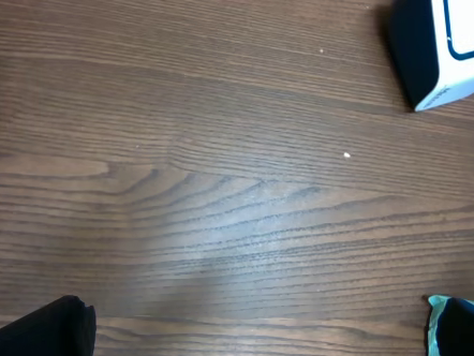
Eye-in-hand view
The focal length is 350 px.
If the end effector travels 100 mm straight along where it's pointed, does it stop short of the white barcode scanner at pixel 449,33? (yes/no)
Yes
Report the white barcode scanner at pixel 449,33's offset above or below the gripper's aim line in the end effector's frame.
66 mm up
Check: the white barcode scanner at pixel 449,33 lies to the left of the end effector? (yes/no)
No
